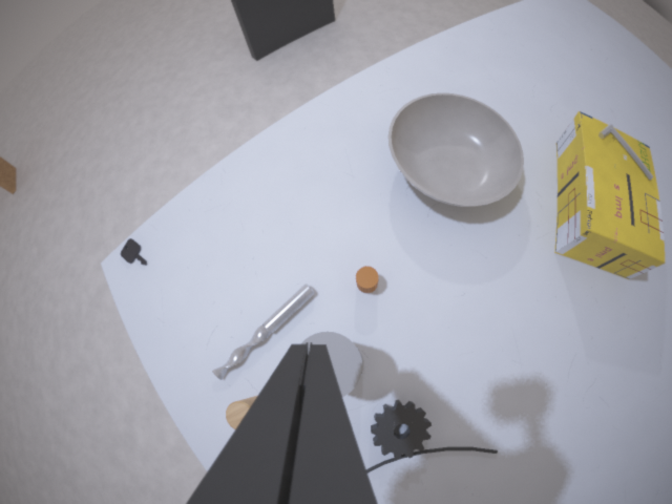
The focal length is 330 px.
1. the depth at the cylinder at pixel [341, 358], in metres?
About 0.195 metres.
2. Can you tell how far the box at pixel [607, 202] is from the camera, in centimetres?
About 22.3 centimetres.
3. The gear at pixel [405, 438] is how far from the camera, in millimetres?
About 224 millimetres.
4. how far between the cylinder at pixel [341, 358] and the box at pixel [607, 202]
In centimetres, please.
About 26.7 centimetres.
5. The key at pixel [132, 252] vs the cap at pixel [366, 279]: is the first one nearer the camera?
No.
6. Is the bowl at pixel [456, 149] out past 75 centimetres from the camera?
No.
